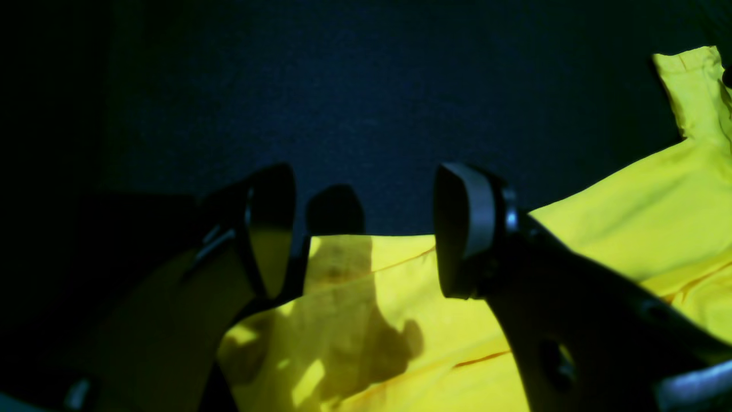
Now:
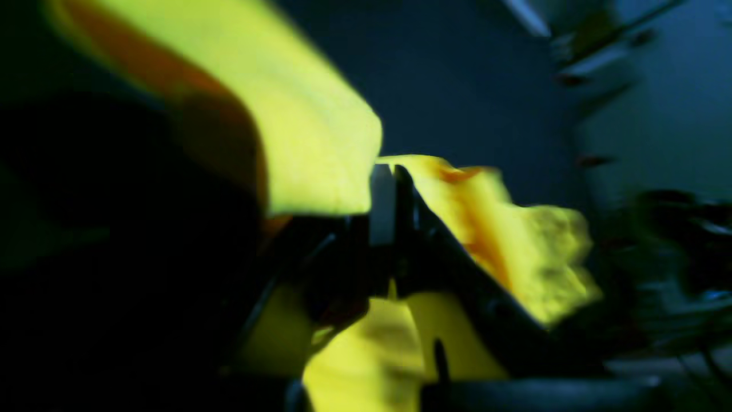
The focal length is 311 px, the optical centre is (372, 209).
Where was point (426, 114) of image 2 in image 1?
[623, 114]
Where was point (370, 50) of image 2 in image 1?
[545, 49]
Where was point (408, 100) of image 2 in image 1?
[598, 102]
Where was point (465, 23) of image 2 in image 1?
out of view
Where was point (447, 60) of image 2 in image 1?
[642, 28]
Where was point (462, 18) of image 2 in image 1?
out of view
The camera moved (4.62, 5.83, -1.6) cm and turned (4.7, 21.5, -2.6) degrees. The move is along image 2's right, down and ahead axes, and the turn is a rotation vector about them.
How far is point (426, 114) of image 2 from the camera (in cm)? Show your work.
Match in image 1: (623, 114)
Lens distortion: small
With the camera's turn undone = (623, 114) rotated by (-4.7, -21.5, 2.6) degrees = (469, 163)
Shift in y = 163 − 114 = 49 px
Pixels from centre = 163 − 209 = -46 px
Depth = (focal length × move down − pixels from centre × move ahead) ÷ shift = (311 × 5.83 − (-46) × (-1.6)) ÷ 49 = (1813.13 − 73.6) ÷ 49 = 1739.53 ÷ 49 = 35.5 cm
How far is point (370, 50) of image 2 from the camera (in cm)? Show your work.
Match in image 1: (545, 49)
Lens distortion: small
With the camera's turn undone = (545, 49) rotated by (-4.7, -21.5, 2.6) degrees = (415, 101)
Shift in y = 101 − 50 = 51 px
Pixels from centre = 101 − 209 = -108 px
Depth = (focal length × move down − pixels from centre × move ahead) ÷ shift = (311 × 5.83 − (-108) × (-1.6)) ÷ 51 = (1813.13 − 172.8) ÷ 51 = 1640.33 ÷ 51 = 32.2 cm
